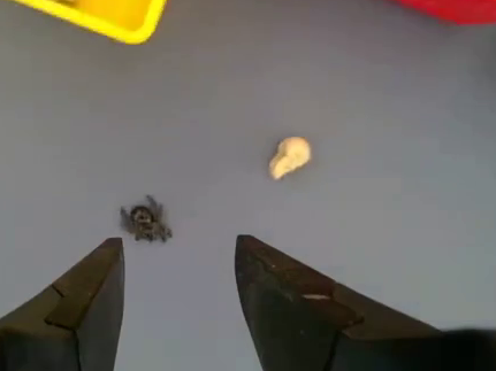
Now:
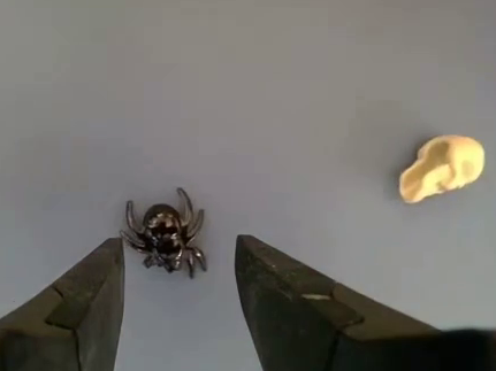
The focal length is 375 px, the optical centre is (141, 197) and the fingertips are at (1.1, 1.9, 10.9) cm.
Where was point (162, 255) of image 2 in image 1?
[144, 231]
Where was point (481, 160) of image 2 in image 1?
[307, 149]
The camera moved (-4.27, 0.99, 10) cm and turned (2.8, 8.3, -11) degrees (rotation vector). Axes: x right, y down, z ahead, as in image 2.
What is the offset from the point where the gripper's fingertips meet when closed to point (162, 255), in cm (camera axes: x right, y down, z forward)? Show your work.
Same point in image 1: (144, 231)
Lens distortion: small
Corrected for the turn = (144, 231) rotated by (-2.8, -8.3, 11) degrees = (81, 245)
Shift in x = 81 − 162 = -81 px
Pixels from centre = 81 − 141 = -60 px
Depth = (focal length × move right − pixels from centre × move ahead) ÷ shift = (375 × (-4.27) − (-60) × 10) ÷ (-81) = (-1601.25 − (-600)) ÷ (-81) = -1001.25 ÷ (-81) = 12.4 cm
Right of the camera = (x − centre x) × depth ÷ focal length = (162 − 141) × 12.4 ÷ 375 = 0.7 cm
Down from the camera = (y − centre y) × depth ÷ focal length = (255 − 197) × 12.4 ÷ 375 = 1.9 cm
From the fingertips = (right, down, depth) − fingertips = (0.7, 1.9, 12.4) − (1.1, 1.9, 10.9) = (-0.4, 0.0, 1.5) cm
Between the fingers? maybe
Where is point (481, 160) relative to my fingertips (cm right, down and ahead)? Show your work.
Same point in image 1: (307, 149)
Lens distortion: small
Corrected for the turn = (307, 149) rotated by (-2.8, -8.3, 11) degrees = (249, 195)
Shift in x = 249 − 481 = -232 px
Pixels from centre = 249 − 141 = 108 px
Depth = (focal length × move right − pixels from centre × move ahead) ÷ shift = (375 × (-4.27) − 108 × 10) ÷ (-232) = (-1601.25 − 1080) ÷ (-232) = -2681.25 ÷ (-232) = 11.6 cm
Right of the camera ≈ 10.7 cm
Down from the camera ≈ -1.2 cm
From the fingertips = (right, down, depth) − fingertips = (10.7, -1.2, 11.6) − (1.1, 1.9, 10.9) = (9.6, -3.1, 0.7) cm
Between the fingers? no
